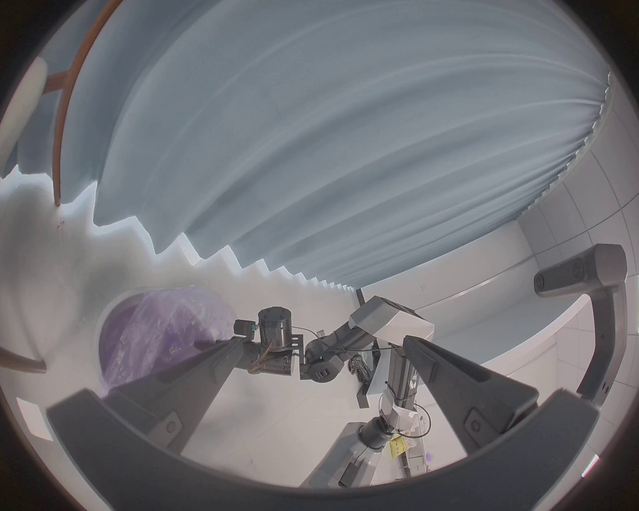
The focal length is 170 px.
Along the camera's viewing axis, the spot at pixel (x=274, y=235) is 64 cm out.
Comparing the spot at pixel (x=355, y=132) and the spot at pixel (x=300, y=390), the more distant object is the spot at pixel (x=300, y=390).
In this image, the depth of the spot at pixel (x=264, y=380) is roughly 62 cm.
